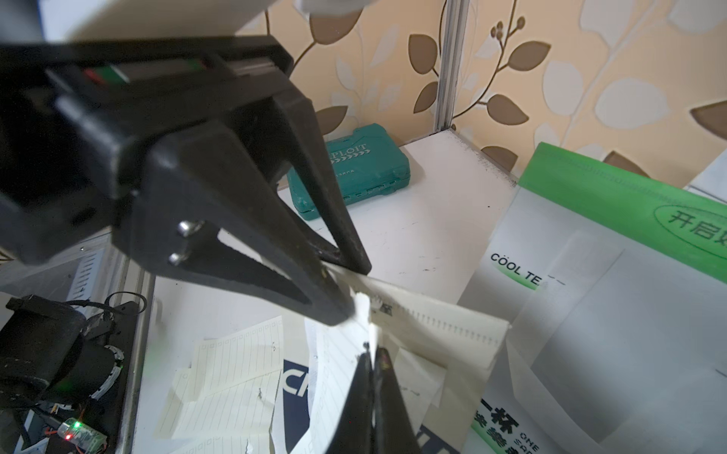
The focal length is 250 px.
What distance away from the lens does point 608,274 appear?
17.0 cm

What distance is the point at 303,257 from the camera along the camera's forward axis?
3.82 inches

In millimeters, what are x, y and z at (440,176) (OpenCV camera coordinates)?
(157, -94, 564)

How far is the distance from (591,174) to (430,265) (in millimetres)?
278

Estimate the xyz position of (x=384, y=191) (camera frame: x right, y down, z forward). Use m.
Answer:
(0.031, -0.059, 0.524)

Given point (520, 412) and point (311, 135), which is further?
point (520, 412)

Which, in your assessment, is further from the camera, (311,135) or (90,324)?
(90,324)

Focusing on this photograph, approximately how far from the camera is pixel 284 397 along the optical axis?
0.323 m

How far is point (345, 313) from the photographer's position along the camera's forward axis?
0.367ft

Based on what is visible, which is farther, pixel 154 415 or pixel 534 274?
pixel 154 415

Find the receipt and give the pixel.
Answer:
[433, 325]

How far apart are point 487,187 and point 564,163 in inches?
14.99

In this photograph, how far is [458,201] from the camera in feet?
1.679

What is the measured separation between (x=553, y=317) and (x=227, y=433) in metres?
0.370

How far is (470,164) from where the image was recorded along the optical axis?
0.583 metres

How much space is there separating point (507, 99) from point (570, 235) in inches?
15.81

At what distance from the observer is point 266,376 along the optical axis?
339 millimetres

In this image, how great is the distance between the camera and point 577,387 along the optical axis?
191 millimetres
